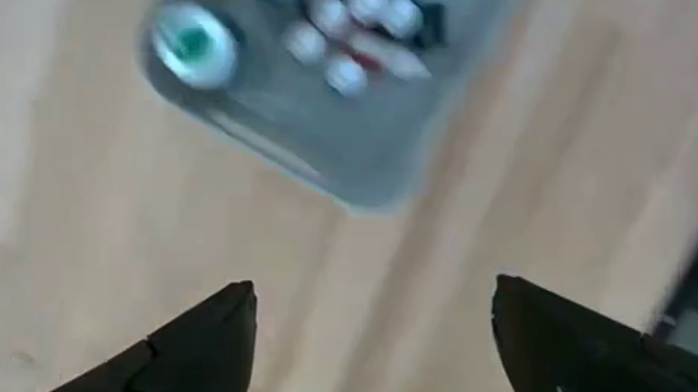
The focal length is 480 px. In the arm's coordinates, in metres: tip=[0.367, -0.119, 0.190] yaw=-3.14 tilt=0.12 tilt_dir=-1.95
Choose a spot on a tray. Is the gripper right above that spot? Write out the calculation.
Tray: at (337, 155)
Going straight down, the gripper lands at: (329, 163)
Error right in the image ≈ 0.005 m
Error up in the image ≈ 0.005 m
Image right, in the arm's axes = (cos(yaw), sin(yaw)) = (cos(-3.14), sin(-3.14)) = (-1.000, -0.002)
Image up, in the arm's axes = (-sin(yaw), cos(yaw)) = (0.002, -1.000)
Move = error right * image right + error up * image up = 0.005 * (-1.000, -0.002) + 0.005 * (0.002, -1.000) = (-0.005, -0.005) m
Goal = tip + move = (0.367, -0.119) + (-0.005, -0.005) = (0.362, -0.124) m
Length of the move = sqrt((-0.005)^2 + (-0.005)^2) = 0.007 m
Lined up (within 0.02 m)? 0.007 < 0.02, so yes
